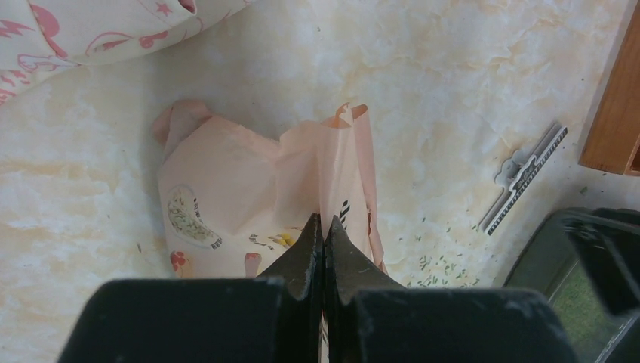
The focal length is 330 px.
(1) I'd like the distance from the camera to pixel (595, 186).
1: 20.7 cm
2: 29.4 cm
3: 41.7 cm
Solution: 3: 41.7 cm
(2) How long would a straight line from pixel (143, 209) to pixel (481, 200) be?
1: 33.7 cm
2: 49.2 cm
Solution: 1: 33.7 cm
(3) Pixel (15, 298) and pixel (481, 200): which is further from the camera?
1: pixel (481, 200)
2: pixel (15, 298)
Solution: 1: pixel (481, 200)
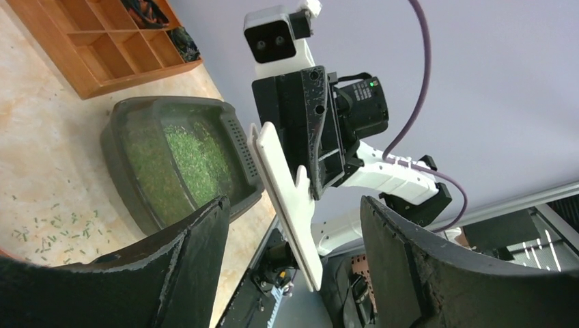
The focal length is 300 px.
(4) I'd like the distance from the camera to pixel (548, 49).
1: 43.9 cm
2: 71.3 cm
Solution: 2: 71.3 cm
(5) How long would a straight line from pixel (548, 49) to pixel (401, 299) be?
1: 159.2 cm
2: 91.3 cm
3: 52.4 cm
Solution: 2: 91.3 cm
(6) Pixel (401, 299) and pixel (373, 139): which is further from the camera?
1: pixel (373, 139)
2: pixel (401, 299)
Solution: 1: pixel (373, 139)
